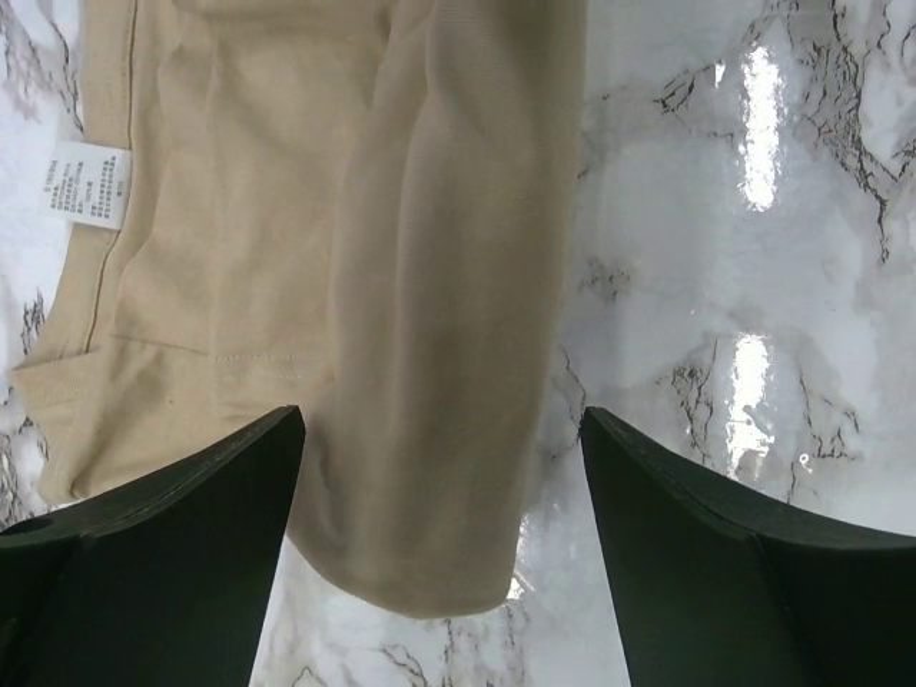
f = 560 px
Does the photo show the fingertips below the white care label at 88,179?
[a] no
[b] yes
b
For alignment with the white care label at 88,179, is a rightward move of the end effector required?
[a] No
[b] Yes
a
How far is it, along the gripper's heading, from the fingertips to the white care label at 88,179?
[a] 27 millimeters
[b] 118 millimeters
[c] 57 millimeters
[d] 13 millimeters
b
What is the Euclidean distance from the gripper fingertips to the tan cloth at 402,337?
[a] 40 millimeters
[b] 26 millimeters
b
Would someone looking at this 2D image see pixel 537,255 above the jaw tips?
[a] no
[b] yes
b
